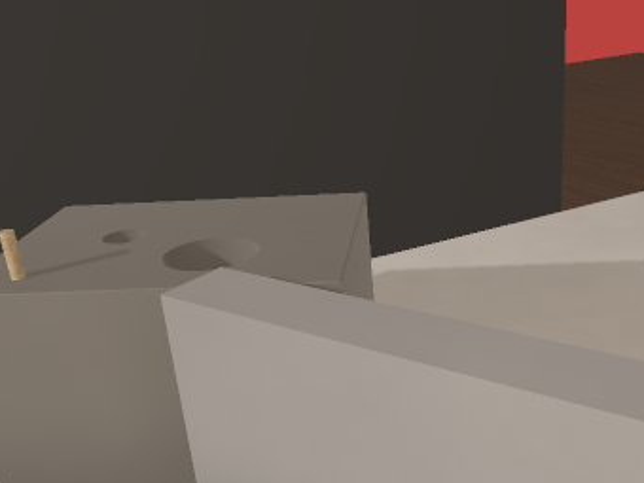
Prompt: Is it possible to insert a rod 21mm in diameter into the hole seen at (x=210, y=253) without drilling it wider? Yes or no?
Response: Yes.

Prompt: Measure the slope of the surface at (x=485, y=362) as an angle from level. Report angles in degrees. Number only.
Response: 0

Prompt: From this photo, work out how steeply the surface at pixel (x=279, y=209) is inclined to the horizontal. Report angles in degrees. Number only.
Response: 0

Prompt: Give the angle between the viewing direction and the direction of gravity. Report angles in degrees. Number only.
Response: 71

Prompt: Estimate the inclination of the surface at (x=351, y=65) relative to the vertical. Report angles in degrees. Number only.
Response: 0

